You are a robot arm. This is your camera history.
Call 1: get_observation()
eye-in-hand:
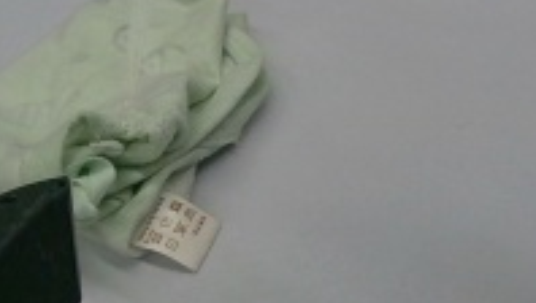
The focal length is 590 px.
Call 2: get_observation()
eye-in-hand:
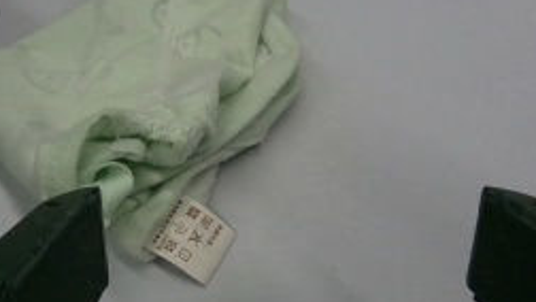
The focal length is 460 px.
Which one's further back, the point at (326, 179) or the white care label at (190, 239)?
the point at (326, 179)

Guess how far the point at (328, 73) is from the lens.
19.9cm

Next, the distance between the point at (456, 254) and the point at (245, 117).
7.9cm

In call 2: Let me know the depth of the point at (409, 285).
13.5cm

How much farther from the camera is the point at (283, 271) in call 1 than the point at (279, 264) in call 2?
3.3cm

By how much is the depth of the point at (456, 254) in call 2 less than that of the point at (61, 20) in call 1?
15.9cm

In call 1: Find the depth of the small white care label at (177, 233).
18.2cm

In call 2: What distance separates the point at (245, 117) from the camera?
15.4cm

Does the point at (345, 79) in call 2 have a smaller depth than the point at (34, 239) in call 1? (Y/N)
N

